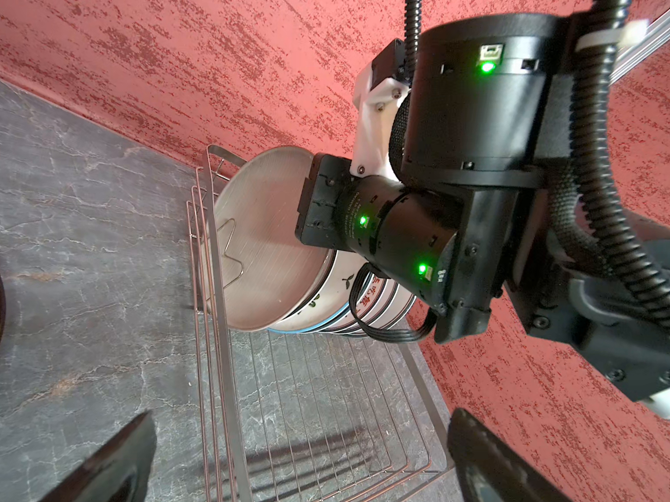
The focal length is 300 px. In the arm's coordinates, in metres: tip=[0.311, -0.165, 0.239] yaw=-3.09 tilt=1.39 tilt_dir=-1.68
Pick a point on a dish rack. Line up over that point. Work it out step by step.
Dish rack: at (324, 427)
Going straight down, the gripper lands: below the picture
Error right in the picture: about 0.236 m
Error up in the picture: about 0.129 m
Picture right, in the arm's axes = (cos(yaw), sin(yaw)) = (cos(-3.09), sin(-3.09)) = (-0.999, -0.052)
Picture up, in the arm's axes = (-sin(yaw), cos(yaw)) = (0.052, -0.999)
Move = error right * picture right + error up * picture up = 0.236 * (-0.999, -0.052) + 0.129 * (0.052, -0.999) = (-0.229, -0.141) m
Target = tip + move = (0.311, -0.165) + (-0.229, -0.141) = (0.082, -0.306) m
Length of the move = sqrt((-0.229)^2 + (-0.141)^2) = 0.269 m
Lined up before the move (within 0.02 m)? 0.269 >= 0.02, so no
